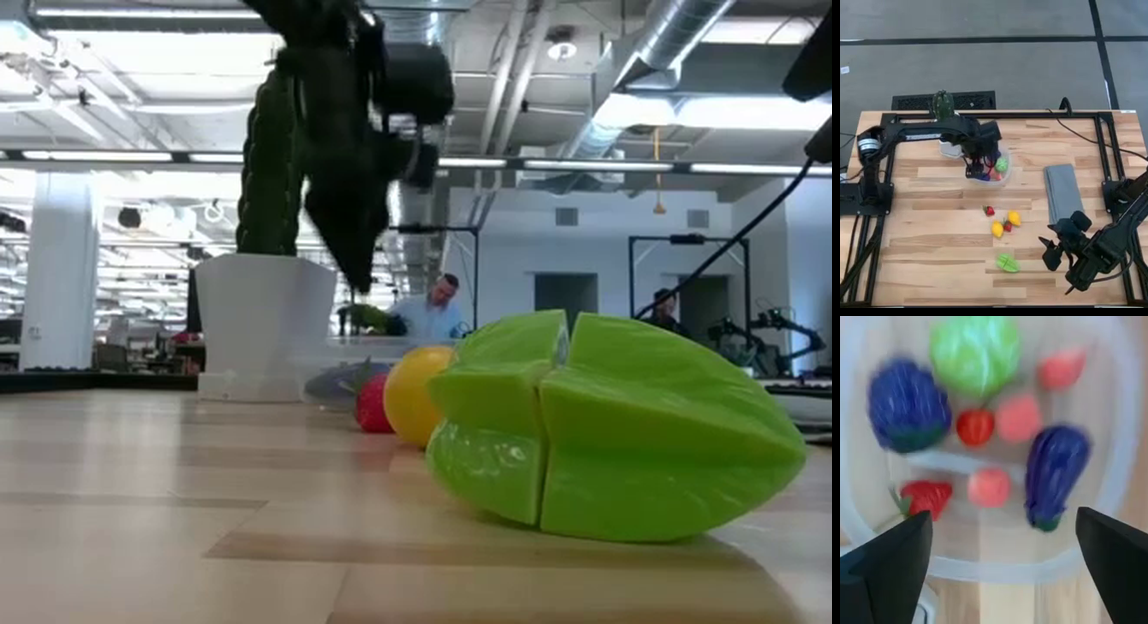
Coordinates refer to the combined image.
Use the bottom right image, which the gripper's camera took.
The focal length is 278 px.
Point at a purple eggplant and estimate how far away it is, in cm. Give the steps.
Pixel: (1054, 474)
Endpoints: (1028, 519), (1072, 426)
Size in pixels = √((1072 - 1028)² + (519 - 426)²) = 103 px
Actual size ≈ 6.5 cm
Distance = focal length · actual size / size in pixels = 278 · 6.5 / 103 = 17.5 cm
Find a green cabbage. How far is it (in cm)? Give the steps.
Pixel: (975, 354)
Endpoints: (930, 358), (1019, 358)
Size in pixels = 1019 - 930 = 89 px
Actual size ≈ 4.8 cm
Distance = focal length · actual size / size in pixels = 278 · 4.8 / 89 = 15.0 cm
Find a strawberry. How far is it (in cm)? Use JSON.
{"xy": [925, 496], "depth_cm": 17.5}
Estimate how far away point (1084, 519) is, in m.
0.100
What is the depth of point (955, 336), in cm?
14.2
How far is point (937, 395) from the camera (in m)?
0.153
